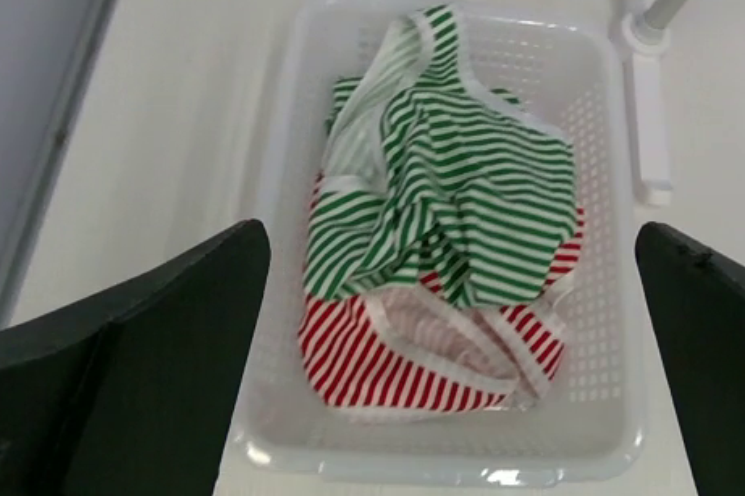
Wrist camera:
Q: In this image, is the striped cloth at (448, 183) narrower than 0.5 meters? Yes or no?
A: Yes
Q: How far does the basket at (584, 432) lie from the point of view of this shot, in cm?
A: Somewhere near 42.1 centimeters.
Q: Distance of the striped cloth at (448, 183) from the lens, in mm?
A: The striped cloth at (448, 183) sits about 437 millimeters away.
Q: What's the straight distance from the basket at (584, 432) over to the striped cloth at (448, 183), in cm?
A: Just about 19.1 centimeters.
